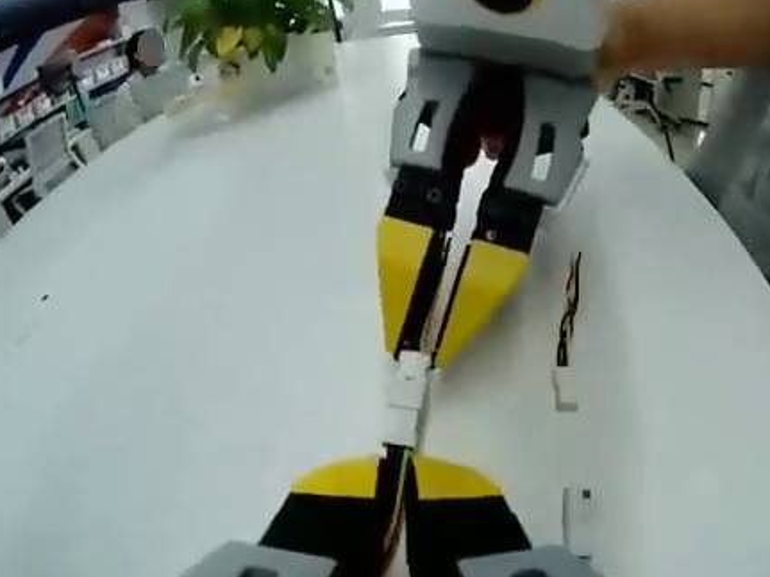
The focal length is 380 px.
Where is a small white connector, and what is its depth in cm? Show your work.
Location: (406, 404)
Edge pixels: (400, 444), (413, 352)
Size in pixels = sqrt((413 - 400)**2 + (444 - 352)**2) = 93 px
Physical size ~ 3.5 cm
Distance from the camera = focal length * physical size / size in pixels = 380 * 3.5 / 93 = 14.3 cm
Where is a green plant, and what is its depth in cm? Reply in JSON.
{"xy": [234, 15], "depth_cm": 47.5}
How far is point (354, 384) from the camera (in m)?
0.15
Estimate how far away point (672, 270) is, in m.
0.18
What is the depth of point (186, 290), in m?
0.22
